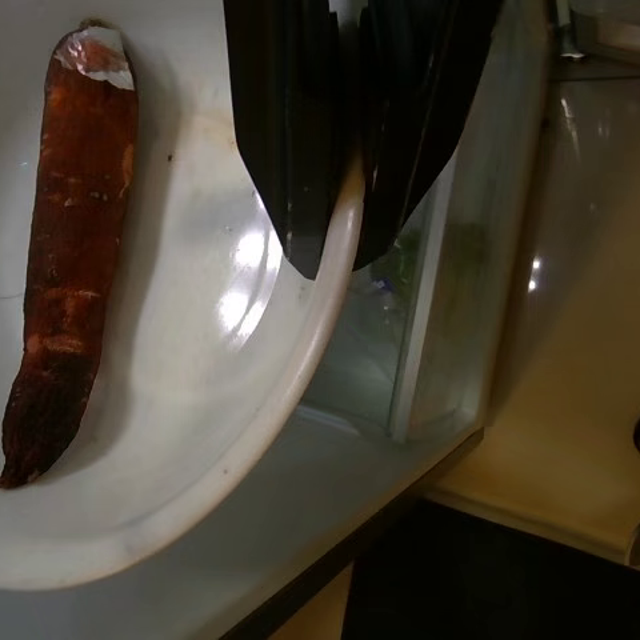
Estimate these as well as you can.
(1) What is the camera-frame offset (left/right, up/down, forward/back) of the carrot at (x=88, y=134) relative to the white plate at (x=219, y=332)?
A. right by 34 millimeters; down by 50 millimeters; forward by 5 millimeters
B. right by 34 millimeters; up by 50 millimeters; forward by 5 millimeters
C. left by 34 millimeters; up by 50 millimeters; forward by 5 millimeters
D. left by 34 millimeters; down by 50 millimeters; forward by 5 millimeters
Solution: C.
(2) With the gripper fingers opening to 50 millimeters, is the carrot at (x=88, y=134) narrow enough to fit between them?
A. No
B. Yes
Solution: B.
